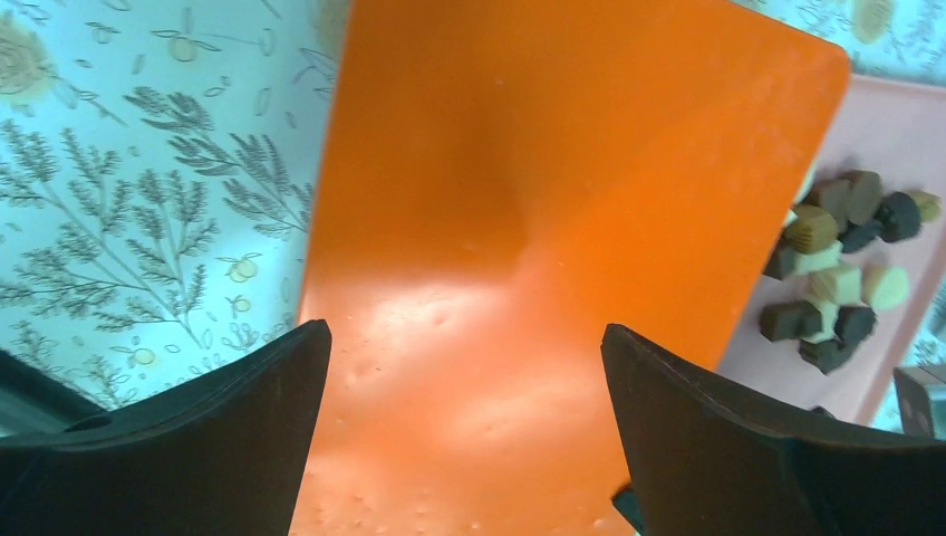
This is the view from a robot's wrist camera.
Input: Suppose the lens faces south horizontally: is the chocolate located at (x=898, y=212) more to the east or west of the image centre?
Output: west
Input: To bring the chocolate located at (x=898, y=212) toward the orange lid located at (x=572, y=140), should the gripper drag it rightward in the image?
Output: no
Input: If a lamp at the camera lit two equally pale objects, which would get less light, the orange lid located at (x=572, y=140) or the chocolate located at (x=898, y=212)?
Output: the chocolate
